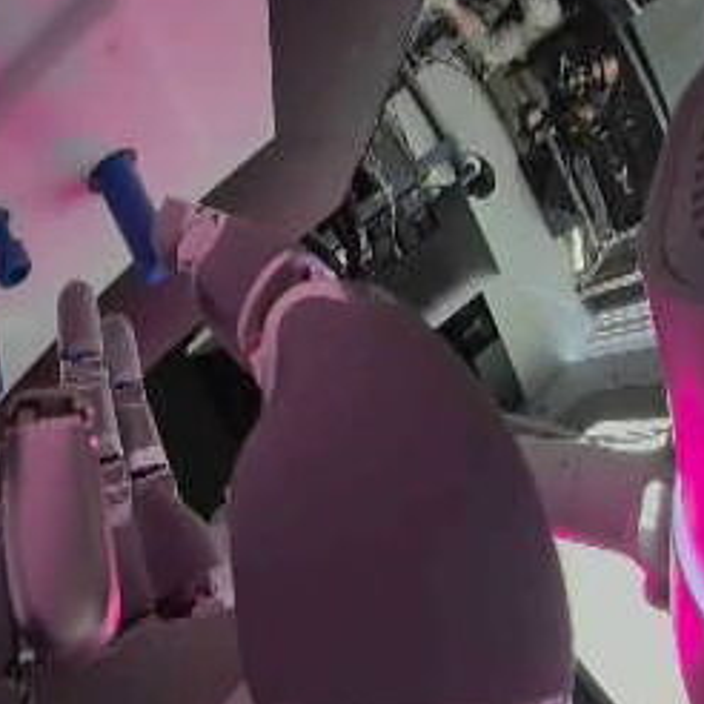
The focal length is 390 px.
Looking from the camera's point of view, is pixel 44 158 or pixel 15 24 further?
pixel 44 158

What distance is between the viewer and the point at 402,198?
1473 millimetres

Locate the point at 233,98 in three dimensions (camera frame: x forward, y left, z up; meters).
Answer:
(0.166, 0.051, 0.098)

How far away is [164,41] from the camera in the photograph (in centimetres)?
10.4

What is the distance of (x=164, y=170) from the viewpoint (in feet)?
0.536

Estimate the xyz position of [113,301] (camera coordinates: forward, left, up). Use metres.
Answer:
(0.246, 0.173, 0.033)

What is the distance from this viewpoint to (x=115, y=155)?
11.9 centimetres

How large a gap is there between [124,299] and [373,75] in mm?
237

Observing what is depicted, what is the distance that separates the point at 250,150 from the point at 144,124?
10.5 centimetres

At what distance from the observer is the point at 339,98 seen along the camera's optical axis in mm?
265

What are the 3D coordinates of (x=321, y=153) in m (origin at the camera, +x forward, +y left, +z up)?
(0.341, 0.022, 0.145)

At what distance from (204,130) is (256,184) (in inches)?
4.64

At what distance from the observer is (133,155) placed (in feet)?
0.430

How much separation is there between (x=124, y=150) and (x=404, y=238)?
1415mm

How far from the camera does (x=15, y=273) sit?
9.0cm

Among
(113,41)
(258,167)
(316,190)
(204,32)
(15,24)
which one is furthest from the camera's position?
(316,190)

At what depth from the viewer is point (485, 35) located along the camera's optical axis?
6.414 feet

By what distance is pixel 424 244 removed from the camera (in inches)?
57.95

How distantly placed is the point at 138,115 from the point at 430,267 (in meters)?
1.414

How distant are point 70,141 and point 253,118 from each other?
117 mm

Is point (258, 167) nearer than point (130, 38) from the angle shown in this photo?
No

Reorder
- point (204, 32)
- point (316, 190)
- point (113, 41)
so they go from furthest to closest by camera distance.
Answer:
point (316, 190), point (204, 32), point (113, 41)

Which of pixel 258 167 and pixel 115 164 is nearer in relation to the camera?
pixel 115 164
